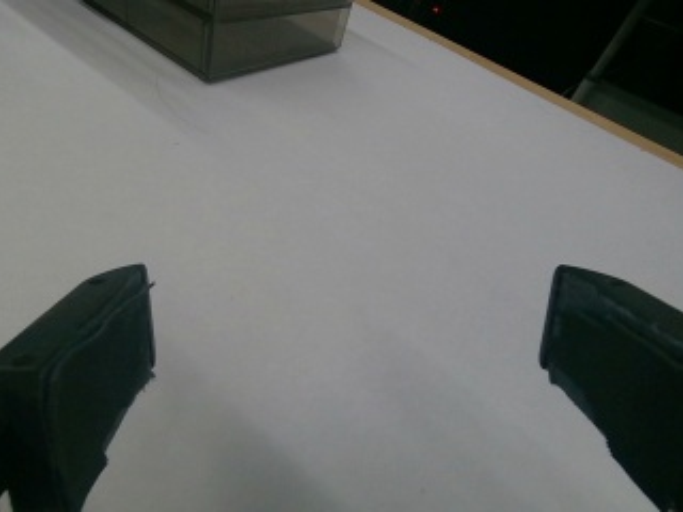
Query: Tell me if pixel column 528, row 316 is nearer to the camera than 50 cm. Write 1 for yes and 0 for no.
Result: 1
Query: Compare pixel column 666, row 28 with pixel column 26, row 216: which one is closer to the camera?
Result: pixel column 26, row 216
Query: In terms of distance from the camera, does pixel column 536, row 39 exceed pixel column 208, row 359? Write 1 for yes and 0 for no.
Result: 1
